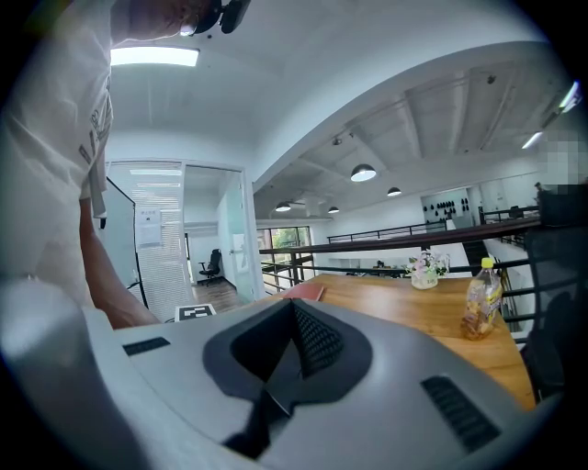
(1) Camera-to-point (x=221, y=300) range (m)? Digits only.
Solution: 2.66
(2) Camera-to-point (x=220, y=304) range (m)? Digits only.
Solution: 2.49
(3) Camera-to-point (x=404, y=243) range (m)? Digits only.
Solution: 0.79
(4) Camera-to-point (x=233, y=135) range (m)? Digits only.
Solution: 2.11
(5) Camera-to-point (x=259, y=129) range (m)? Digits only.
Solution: 2.17
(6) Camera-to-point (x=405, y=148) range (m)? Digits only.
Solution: 3.50
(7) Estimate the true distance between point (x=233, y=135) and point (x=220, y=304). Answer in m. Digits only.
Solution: 3.31
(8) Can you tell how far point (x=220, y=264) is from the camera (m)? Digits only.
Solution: 4.38
